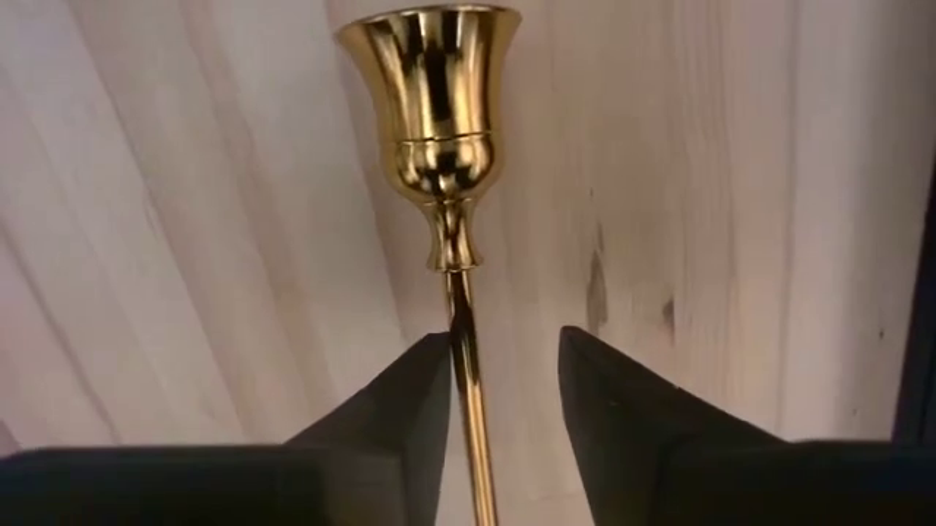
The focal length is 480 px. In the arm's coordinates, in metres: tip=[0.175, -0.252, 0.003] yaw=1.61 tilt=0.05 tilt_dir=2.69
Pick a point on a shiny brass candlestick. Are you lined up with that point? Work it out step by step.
Shiny brass candlestick: pixel (427, 51)
Going straight down, the gripper lands at: (502, 319)
Error right in the image ~ -0.018 m
Error up in the image ~ 0.062 m
Image right, in the arm's axes = (cos(yaw), sin(yaw)) = (cos(1.61), sin(1.61)) = (-0.039, 0.999)
Image up, in the arm's axes = (-sin(yaw), cos(yaw)) = (-0.999, -0.039)
Move = error right * image right + error up * image up = -0.018 * (-0.039, 0.999) + 0.062 * (-0.999, -0.039) = (-0.061, -0.020) m
Goal = tip + move = (0.175, -0.252) + (-0.061, -0.020) = (0.114, -0.272) m
Length of the move = sqrt((-0.061)**2 + (-0.020)**2) = 0.064 m
Lined up (within 0.02 m)? 0.064 >= 0.02, so no
